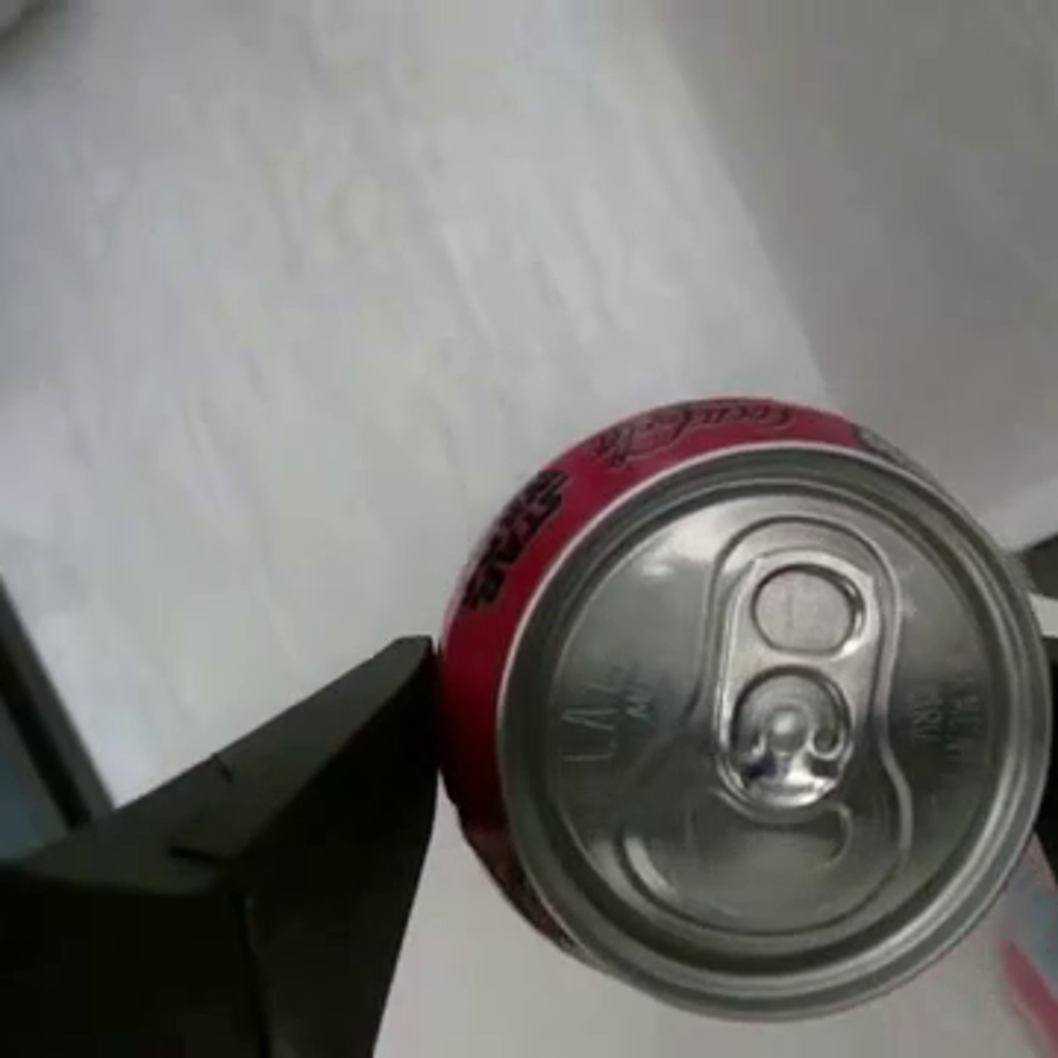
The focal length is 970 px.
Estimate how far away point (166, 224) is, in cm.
21.9
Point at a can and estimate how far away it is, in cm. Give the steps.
Pixel: (745, 659)
Edge pixels: (520, 490), (962, 933)
Span in pixels = √((962 − 520)² + (933 − 490)²) = 626 px
Actual span ≈ 6.2 cm
Depth = focal length × actual span / span in pixels = 970 × 6.2 / 626 = 9.6 cm
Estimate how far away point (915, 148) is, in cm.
21.1
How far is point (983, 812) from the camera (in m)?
0.09
